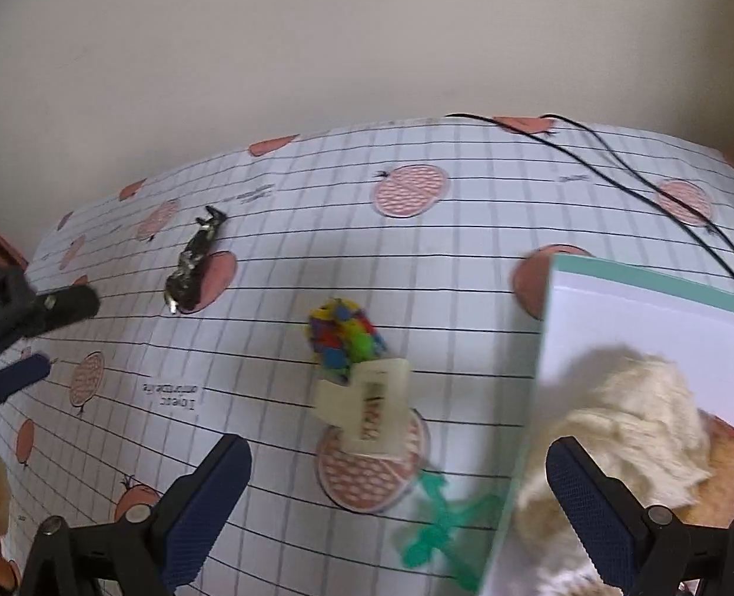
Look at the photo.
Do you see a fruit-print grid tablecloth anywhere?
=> yep
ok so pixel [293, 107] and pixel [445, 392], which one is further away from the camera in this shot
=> pixel [293, 107]
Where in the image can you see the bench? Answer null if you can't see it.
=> null
